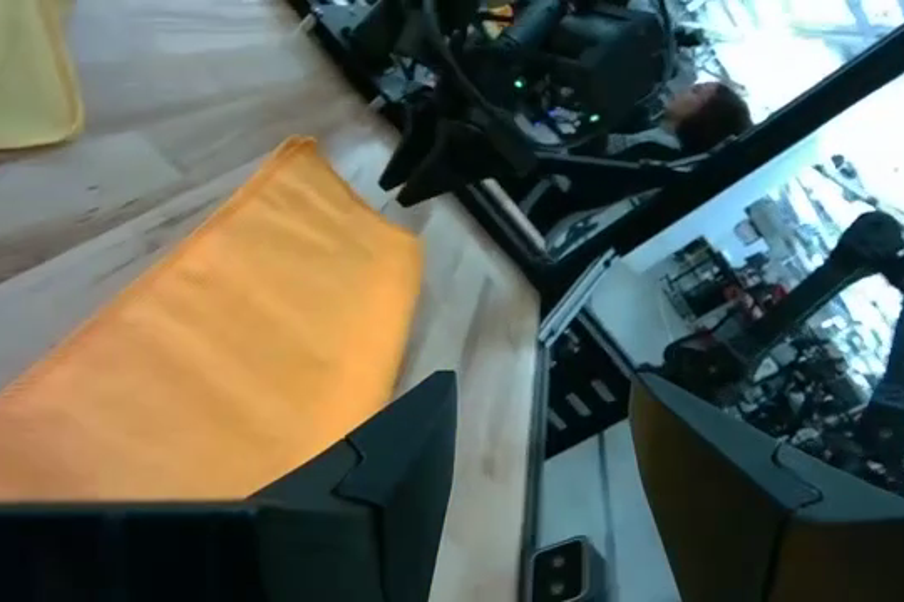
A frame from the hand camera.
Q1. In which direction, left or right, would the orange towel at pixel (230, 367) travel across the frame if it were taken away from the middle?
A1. Left.

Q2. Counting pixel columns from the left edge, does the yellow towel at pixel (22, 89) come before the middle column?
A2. Yes.

